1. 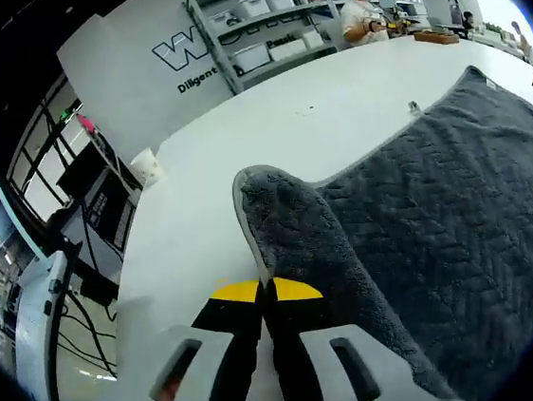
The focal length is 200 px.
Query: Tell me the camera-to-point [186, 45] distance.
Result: 174.2 cm
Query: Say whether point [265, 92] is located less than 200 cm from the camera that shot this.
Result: yes
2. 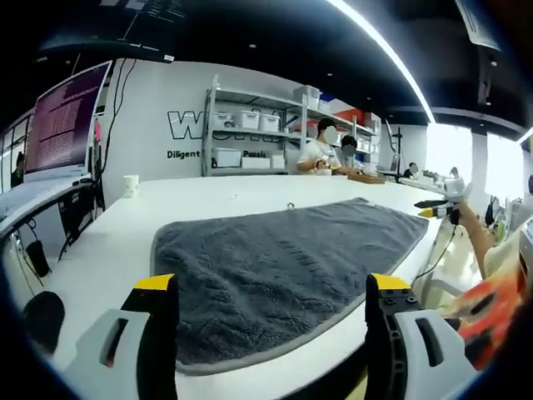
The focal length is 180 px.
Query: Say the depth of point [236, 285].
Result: 18.7 cm
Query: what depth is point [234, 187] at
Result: 79.6 cm
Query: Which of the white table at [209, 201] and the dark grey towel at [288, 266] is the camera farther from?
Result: the white table
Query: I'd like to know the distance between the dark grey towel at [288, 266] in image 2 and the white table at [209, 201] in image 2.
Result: 39.3 cm
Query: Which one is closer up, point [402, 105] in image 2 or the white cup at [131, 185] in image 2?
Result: the white cup at [131, 185] in image 2
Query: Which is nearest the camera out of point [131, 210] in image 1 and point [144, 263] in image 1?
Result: point [144, 263] in image 1
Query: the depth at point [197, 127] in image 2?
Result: 245.1 cm
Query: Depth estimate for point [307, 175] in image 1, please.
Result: 24.9 cm
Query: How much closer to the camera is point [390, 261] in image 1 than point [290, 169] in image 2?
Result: 188.4 cm
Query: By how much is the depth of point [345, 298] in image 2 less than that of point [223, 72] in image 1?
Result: 190.6 cm
